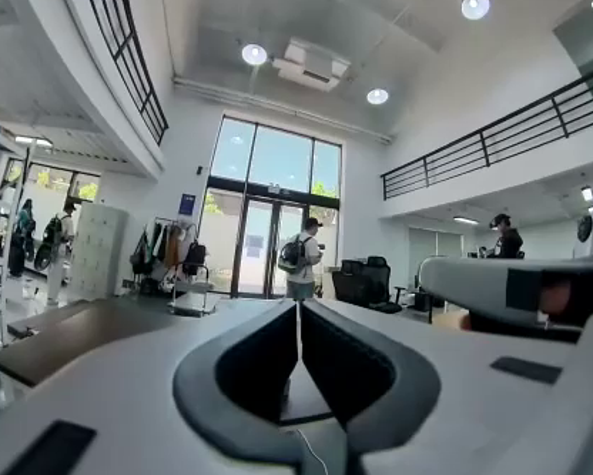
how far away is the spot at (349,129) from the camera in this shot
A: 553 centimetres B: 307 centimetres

A

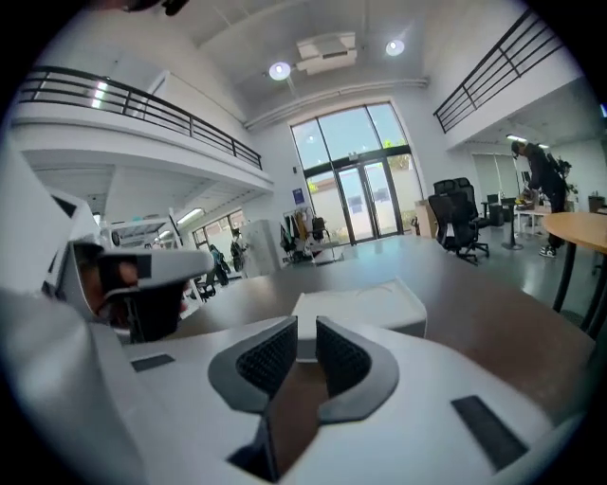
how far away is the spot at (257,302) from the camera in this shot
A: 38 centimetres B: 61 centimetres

B

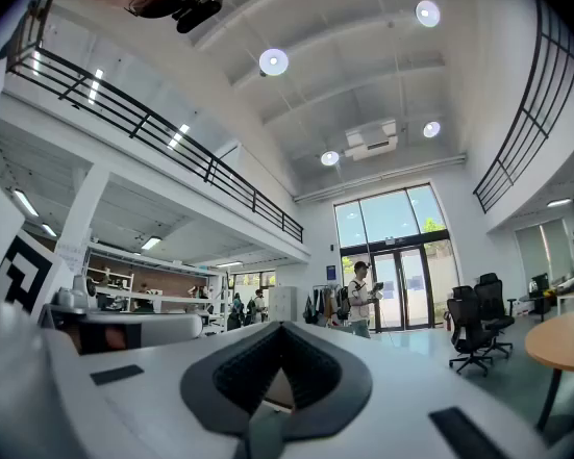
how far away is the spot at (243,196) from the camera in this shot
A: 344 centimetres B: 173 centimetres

A

